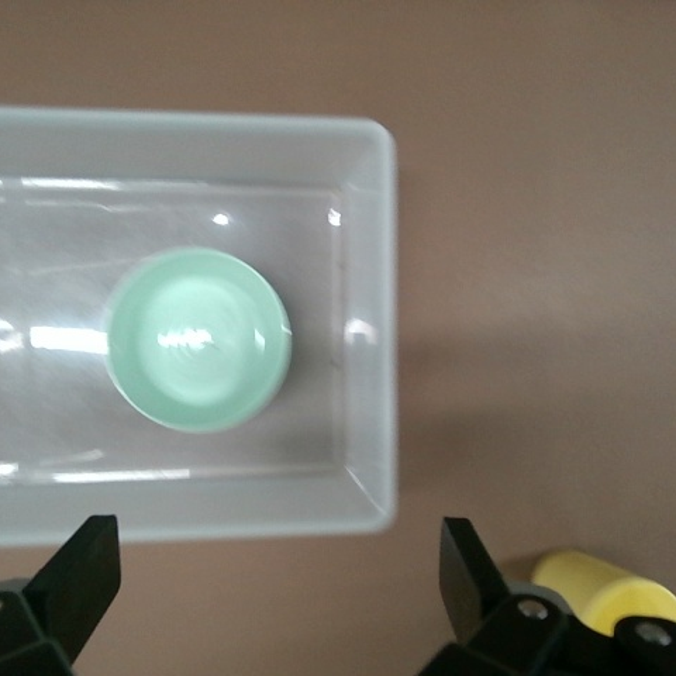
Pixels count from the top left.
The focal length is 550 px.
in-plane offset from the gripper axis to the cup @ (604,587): 19.9 cm to the right / 11.2 cm down
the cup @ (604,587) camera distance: 35.2 cm
